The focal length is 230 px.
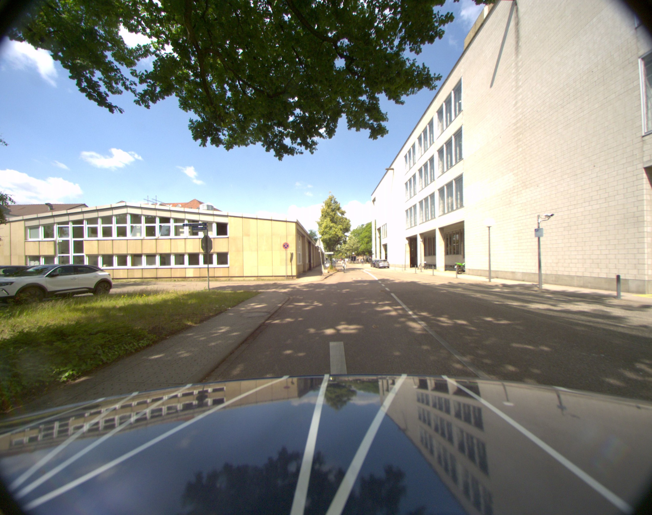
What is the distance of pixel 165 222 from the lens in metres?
23.7

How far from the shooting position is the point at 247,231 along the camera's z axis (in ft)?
62.8

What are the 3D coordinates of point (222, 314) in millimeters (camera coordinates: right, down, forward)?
(-3259, 1682, 7132)

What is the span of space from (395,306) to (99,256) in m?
24.6

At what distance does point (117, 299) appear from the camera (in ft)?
30.3

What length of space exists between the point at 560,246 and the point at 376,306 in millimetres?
11025

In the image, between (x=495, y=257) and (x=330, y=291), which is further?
(x=495, y=257)

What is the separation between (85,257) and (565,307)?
30.8 metres

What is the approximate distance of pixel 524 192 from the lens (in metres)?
13.8

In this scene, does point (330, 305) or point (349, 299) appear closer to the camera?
point (330, 305)

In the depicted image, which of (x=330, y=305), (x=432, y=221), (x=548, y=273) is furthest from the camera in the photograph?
(x=432, y=221)

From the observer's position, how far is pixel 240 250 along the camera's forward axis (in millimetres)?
19125

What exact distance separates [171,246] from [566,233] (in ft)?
85.8

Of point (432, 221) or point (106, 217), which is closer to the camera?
point (106, 217)

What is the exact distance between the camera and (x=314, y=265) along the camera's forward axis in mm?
42154

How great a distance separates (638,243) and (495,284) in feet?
19.3

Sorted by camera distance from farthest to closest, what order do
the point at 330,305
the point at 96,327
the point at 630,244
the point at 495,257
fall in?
1. the point at 495,257
2. the point at 630,244
3. the point at 330,305
4. the point at 96,327

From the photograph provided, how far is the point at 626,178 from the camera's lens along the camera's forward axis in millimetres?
9022

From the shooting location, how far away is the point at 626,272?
9065mm

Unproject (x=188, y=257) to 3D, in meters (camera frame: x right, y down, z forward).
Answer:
(-11.76, -0.19, 19.37)

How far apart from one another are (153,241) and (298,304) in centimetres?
1738

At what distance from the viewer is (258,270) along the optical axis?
62.8 feet

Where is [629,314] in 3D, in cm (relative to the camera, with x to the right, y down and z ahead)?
(871, 156, 660)
